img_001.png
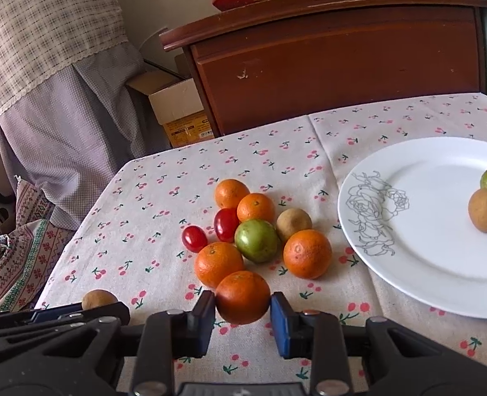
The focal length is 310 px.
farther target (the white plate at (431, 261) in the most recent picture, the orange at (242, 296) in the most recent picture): the white plate
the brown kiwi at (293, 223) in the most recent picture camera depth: 8.2 in
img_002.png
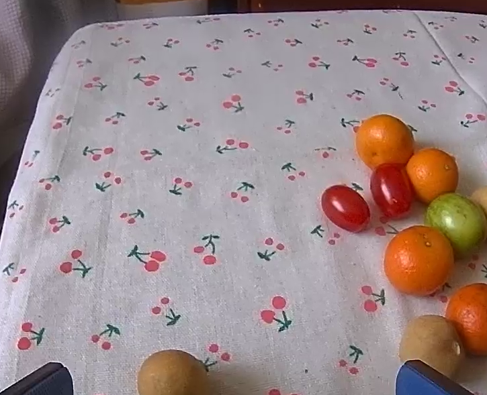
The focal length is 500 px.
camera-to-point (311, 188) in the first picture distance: 10.5 in
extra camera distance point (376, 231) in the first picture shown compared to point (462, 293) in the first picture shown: 2.4 in
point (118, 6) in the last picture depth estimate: 22.3 in
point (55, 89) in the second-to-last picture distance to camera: 19.2 in
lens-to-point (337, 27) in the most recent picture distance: 15.0 in
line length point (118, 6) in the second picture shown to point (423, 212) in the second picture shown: 18.3 in
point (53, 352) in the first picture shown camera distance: 2.5 in
